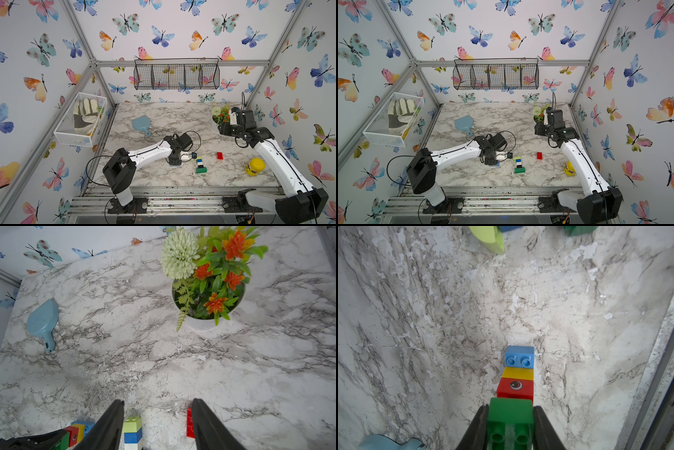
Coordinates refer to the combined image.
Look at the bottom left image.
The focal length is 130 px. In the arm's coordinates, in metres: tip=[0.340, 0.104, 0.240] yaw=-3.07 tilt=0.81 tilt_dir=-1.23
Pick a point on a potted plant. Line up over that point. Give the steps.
Potted plant: pixel (207, 280)
Spot straight below the gripper: (180, 388)
Gap right in the picture ≈ 0.063 m
Gap up in the picture ≈ 0.164 m
Picture right, in the arm's axes = (cos(yaw), sin(yaw)) = (cos(-3.07), sin(-3.07)) = (-0.997, -0.072)
Picture up, in the arm's axes = (-sin(yaw), cos(yaw)) = (0.072, -0.997)
Move = gap right × picture right + gap up × picture up = 0.063 × (-0.997, -0.072) + 0.164 × (0.072, -0.997) = (-0.051, -0.168) m
Goal = tip + move = (0.340, 0.104) + (-0.051, -0.168) = (0.289, -0.064) m
Distance to move = √((-0.051)² + (-0.168)²) = 0.176 m
Already lined up (within 0.02 m)? 0.176 ≥ 0.02, so no
